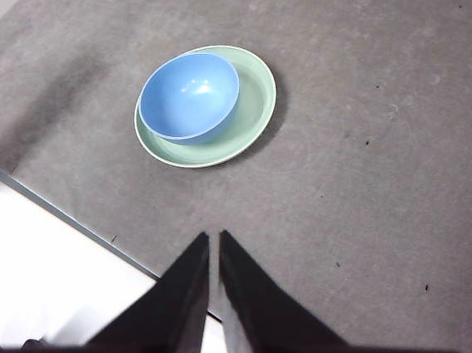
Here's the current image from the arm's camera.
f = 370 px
The location of the blue bowl at (187, 99): how do I move the green plate at (256, 80) there, using the camera's left/right, up/down and forward/back?
A) 3.8 inches to the left, 0.9 inches down and 0.6 inches forward
B) 3.8 inches to the left, 0.9 inches up and 0.6 inches forward
C) 3.8 inches to the right, 0.9 inches down and 0.6 inches forward
D) 3.8 inches to the right, 0.9 inches up and 0.6 inches forward
A)
Would a finger opening of 2 inches be wide enough for the blue bowl at (187, 99)?
A) No
B) Yes
A)
